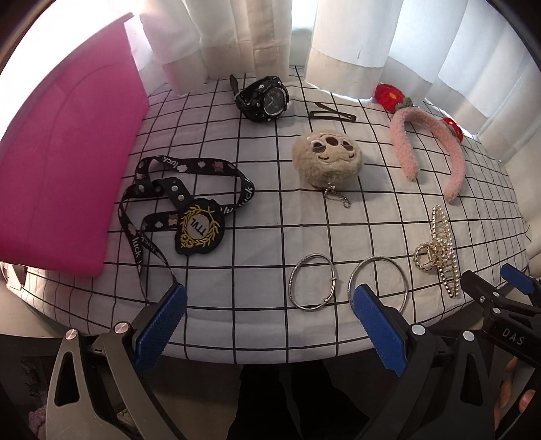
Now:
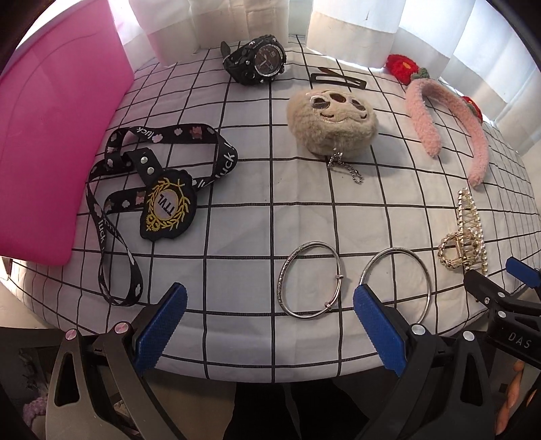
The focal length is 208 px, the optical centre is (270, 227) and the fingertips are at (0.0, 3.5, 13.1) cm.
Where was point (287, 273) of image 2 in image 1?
[295, 277]
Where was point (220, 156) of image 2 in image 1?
[243, 190]
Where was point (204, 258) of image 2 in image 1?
[232, 268]
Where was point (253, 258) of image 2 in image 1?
[269, 267]
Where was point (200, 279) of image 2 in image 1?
[229, 284]
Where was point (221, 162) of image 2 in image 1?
[243, 195]
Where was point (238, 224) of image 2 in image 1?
[257, 242]
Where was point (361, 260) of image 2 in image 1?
[350, 266]
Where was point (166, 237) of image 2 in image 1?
[199, 252]
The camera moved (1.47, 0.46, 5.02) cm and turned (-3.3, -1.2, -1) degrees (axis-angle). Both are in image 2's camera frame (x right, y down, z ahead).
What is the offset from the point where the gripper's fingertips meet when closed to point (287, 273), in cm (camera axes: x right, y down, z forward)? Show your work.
Match in image 1: (295, 277)
Lens distortion: too large to triangulate
Estimated depth ≈ 13.9 cm
Right of the camera = (x − centre x) × depth ÷ focal length = (287 − 270) × 13.9 ÷ 208 = 1.1 cm
Down from the camera = (y − centre y) × depth ÷ focal length = (273 − 227) × 13.9 ÷ 208 = 3.1 cm
From the fingertips = (right, down, depth) − fingertips = (1.1, 3.1, 13.9) − (0.0, 3.5, 13.1) = (1.1, -0.4, 0.8) cm
Would closing now pinch that exact spot? maybe
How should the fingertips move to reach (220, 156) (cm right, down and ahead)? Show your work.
Match in image 1: (243, 190)
Lens distortion: small
With the camera's turn undone = (243, 190) rotated by (3.3, 1.2, 1) degrees = (248, 177)
Parallax in x = 248 − 220 = 28 px
Pixels from centre = 248 − 270 = -22 px
Depth = (focal length × move right − pixels from centre × move ahead) ÷ parallax = (208 × 1.47 − (-22) × 5.02) ÷ 28 = (305.76 − (-110.44)) ÷ 28 = 416.2 ÷ 28 = 14.9 cm
Right of the camera ≈ -3.8 cm
Down from the camera ≈ -5.4 cm
From the fingertips = (right, down, depth) − fingertips = (-3.8, -5.4, 14.9) − (0.0, 3.5, 13.1) = (-3.8, -8.9, 1.8) cm
Would closing now pinch that exact spot? no
